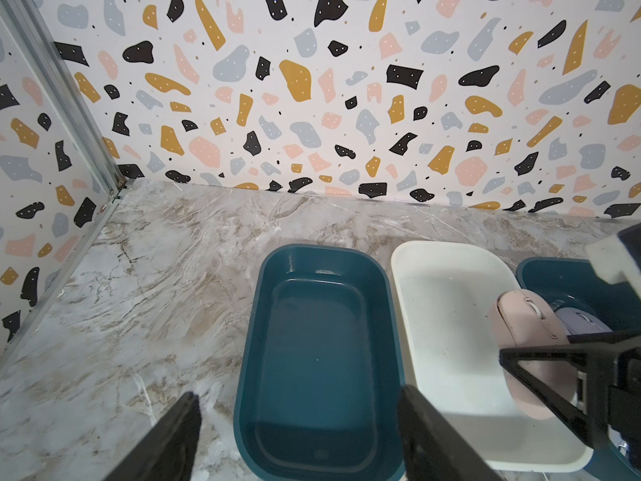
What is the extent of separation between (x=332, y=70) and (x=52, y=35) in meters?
0.40

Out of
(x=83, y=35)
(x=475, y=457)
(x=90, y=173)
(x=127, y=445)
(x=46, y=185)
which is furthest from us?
(x=90, y=173)

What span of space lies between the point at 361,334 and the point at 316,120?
32.3cm

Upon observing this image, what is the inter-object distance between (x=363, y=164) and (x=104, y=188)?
0.50m

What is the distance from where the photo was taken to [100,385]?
281mm

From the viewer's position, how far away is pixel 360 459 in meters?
0.28

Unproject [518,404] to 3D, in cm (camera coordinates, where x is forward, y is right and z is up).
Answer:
(25.6, 17.6, -13.8)

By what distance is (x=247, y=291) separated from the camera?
382 millimetres

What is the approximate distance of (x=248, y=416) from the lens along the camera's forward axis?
0.859 feet

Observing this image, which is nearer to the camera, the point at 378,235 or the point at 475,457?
the point at 475,457

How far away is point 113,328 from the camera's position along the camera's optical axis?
32.3 cm

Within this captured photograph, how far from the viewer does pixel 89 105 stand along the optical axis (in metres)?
0.42

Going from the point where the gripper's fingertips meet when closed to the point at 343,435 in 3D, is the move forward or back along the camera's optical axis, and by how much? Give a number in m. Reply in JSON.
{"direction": "forward", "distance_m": 0.195}

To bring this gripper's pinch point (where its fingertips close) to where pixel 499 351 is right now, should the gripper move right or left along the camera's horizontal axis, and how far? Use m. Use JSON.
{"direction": "right", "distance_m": 0.177}

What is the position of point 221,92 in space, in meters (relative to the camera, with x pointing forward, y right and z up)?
(0.415, -0.157, 0.216)

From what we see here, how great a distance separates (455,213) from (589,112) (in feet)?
0.72

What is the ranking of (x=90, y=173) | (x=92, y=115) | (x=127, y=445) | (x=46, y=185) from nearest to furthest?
1. (x=127, y=445)
2. (x=46, y=185)
3. (x=92, y=115)
4. (x=90, y=173)

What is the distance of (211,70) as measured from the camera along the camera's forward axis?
39.5cm

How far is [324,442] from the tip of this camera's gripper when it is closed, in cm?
23.9

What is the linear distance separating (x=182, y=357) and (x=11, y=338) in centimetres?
27.1

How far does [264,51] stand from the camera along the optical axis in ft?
1.26

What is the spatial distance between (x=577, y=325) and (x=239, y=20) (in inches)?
22.53

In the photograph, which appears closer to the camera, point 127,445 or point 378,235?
point 127,445

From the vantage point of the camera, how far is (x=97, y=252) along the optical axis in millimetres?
387

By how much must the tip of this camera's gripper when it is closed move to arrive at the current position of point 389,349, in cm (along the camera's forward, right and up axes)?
(21.1, 8.4, -6.0)

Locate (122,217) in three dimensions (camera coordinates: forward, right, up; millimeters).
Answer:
(434, -344, 37)

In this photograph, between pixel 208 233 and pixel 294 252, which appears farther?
pixel 208 233
